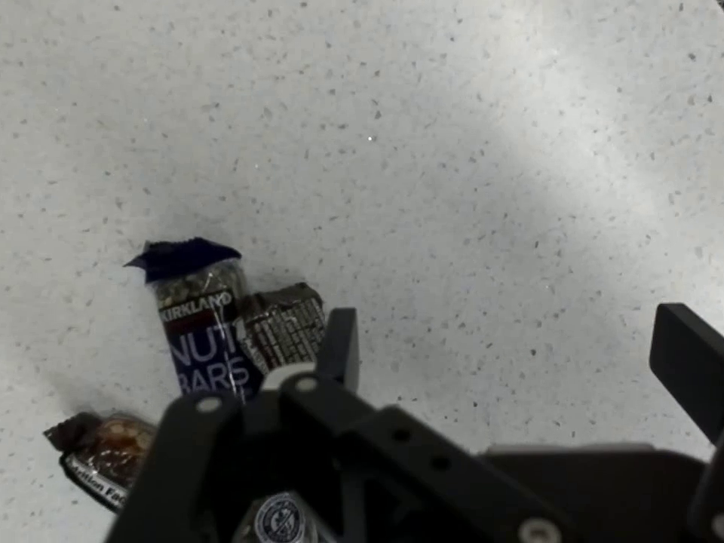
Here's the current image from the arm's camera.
What is the distance between the camera and the dark blue nut-bar wrapper at (x=200, y=332)?
21.6 cm.
Please compare the spot at (x=261, y=151) and the spot at (x=345, y=358) and say which is nearer to the camera.
The spot at (x=345, y=358).
What's the z-distance of the brown wrapper at (x=281, y=324) from the camera?
20.9 cm.
Estimate the distance between the camera and the spot at (x=423, y=150).
21.2 cm.
What's the distance to the spot at (x=639, y=401) from the camera position?
21.1 cm.
how far is it the brown wrapper at (x=281, y=324) to the dark blue nut-bar wrapper at (x=200, y=332)
3.2 cm.
distance from camera to the spot at (x=573, y=36)?
19.6 cm.
Straight-line distance, the spot at (x=320, y=84) to the spot at (x=639, y=401)?
17.7 cm.
